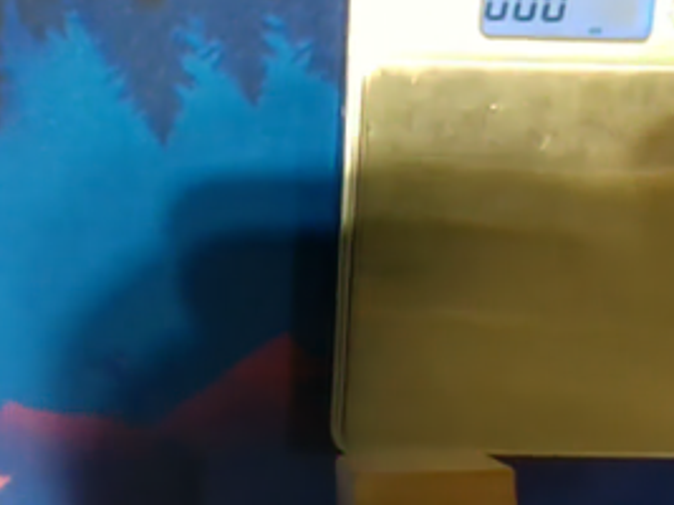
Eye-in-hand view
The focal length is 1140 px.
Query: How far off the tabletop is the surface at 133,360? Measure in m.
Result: 0.00 meters.
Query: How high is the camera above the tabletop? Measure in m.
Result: 0.29 meters.
